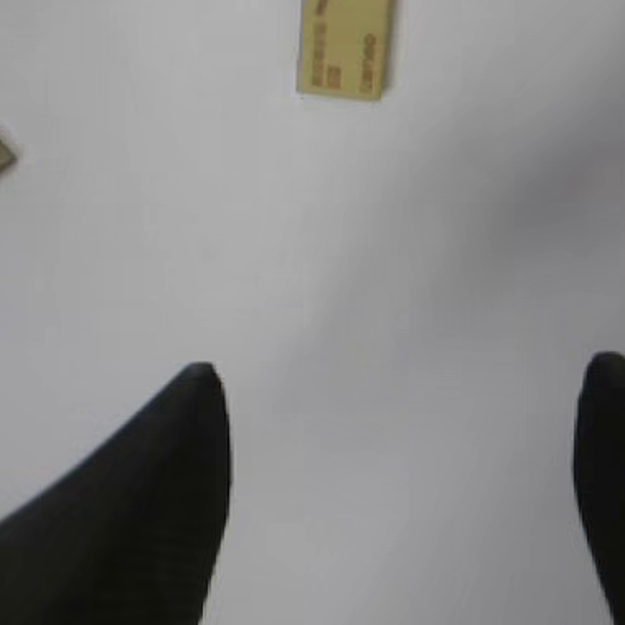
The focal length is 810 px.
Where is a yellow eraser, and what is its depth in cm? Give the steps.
Position in the image: (348, 0)
Opposite edges: (303, 27), (390, 36)
Span in pixels = sqrt((390 - 303)**2 + (36 - 27)**2) = 87 px
Real span ~ 2.1 cm
Distance = focal length * real span / span in pixels = 810 * 2.1 / 87 = 19.6 cm
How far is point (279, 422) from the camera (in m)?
0.256
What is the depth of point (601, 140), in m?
0.217
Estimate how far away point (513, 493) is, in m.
0.263
